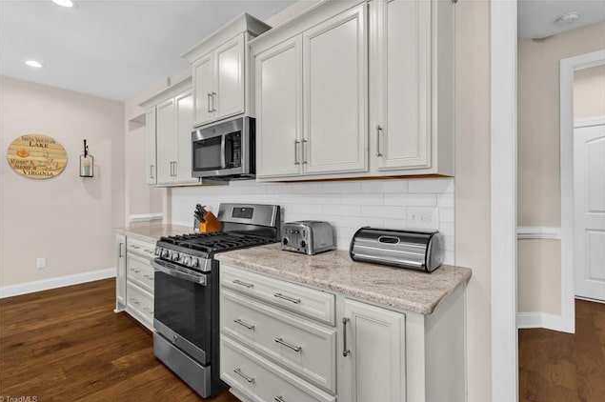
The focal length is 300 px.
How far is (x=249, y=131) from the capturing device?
2142mm

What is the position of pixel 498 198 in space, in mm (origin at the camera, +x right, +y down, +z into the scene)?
(948, -11, 1442)

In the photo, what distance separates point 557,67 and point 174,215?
14.3ft

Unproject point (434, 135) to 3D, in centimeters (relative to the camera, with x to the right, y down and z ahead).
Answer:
(60, -30, 135)

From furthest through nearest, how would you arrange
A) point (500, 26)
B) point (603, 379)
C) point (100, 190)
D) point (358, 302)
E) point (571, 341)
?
point (100, 190) > point (571, 341) > point (603, 379) > point (500, 26) > point (358, 302)

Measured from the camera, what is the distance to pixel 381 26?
1.48 metres

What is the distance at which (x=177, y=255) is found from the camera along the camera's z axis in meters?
2.09

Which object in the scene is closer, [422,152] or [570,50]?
[422,152]

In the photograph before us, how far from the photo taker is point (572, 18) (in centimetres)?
254

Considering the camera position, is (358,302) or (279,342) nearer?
(358,302)

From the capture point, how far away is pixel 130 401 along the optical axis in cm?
187

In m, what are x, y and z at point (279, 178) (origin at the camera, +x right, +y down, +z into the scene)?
(-0.15, -0.15, 2.00)

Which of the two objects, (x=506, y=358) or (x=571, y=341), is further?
(x=571, y=341)

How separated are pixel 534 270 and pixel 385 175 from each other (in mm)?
2425

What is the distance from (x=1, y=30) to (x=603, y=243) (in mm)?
6642

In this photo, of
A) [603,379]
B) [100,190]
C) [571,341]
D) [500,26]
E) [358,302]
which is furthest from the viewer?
[100,190]

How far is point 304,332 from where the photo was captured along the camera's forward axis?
141 centimetres

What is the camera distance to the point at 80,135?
4.38 meters

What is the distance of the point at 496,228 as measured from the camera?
1.44 metres

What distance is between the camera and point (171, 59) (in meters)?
3.31

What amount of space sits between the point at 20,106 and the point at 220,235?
11.7 feet

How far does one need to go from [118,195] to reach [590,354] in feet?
19.3

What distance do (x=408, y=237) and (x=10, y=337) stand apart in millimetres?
3595
